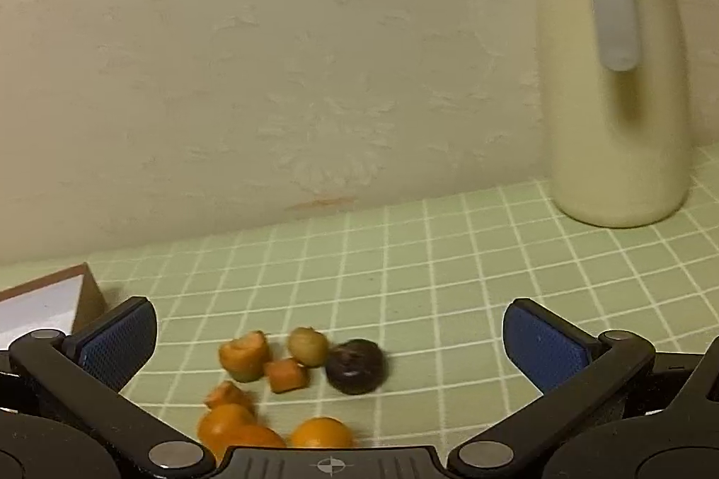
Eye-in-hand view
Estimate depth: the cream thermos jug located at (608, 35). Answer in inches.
11.5
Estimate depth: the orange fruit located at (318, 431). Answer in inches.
10.0
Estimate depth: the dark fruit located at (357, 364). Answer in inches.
12.2
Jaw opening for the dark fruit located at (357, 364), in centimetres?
3.7
